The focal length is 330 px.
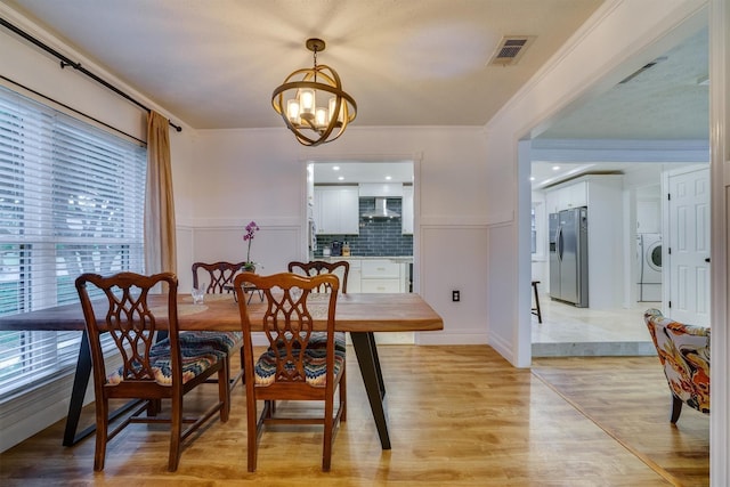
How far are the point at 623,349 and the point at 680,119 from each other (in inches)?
90.3

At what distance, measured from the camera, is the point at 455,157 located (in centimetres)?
357

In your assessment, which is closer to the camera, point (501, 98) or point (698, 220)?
point (501, 98)

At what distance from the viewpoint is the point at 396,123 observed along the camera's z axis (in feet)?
11.2

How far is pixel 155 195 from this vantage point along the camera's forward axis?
2758 mm

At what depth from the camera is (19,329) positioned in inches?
63.4

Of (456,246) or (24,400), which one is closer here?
(24,400)

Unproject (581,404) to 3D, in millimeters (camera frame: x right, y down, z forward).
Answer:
(1474, 1097, 2254)

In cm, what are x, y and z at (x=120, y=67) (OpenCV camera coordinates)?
(-173, -124, 233)

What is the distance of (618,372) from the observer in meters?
2.82

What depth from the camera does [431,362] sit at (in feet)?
9.93

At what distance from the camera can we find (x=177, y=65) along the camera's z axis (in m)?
2.30

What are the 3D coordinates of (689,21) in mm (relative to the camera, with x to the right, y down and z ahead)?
(1308, -897, 1332)

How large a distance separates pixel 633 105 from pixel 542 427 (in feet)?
9.15

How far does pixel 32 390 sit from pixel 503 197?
3699 millimetres

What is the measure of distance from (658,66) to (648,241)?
14.3 feet

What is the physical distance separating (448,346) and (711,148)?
270 cm

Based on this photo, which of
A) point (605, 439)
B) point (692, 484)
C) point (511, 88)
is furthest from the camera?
point (511, 88)

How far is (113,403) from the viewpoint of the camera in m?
2.23

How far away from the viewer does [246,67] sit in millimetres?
2328

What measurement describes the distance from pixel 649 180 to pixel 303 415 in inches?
229

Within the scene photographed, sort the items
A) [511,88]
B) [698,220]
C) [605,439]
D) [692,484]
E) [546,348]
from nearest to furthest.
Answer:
[692,484] → [605,439] → [511,88] → [546,348] → [698,220]

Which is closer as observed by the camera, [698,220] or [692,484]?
[692,484]
